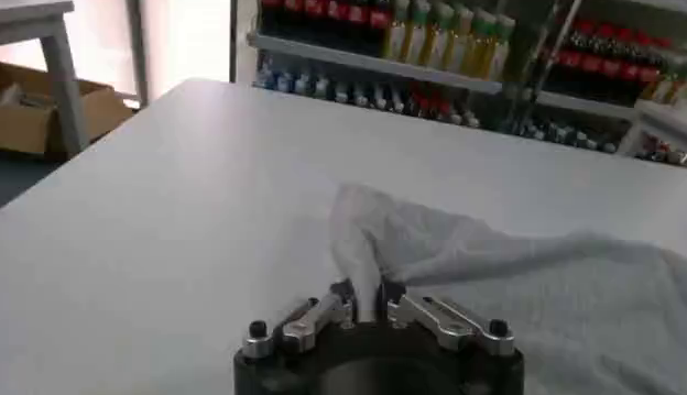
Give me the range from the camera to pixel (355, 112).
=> 54.2 cm.
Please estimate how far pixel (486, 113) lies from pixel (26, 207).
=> 140.7 cm.
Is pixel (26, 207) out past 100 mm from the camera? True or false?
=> True.
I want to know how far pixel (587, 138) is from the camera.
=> 139.2 cm.
